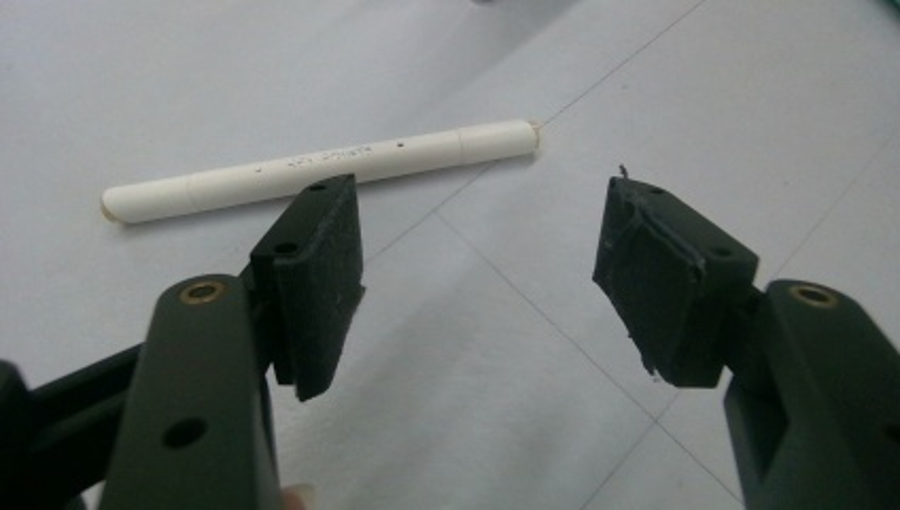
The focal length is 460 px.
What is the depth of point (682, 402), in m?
0.130
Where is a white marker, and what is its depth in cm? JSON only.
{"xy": [230, 185], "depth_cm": 15.0}
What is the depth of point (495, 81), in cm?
18.2
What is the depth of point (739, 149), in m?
0.168
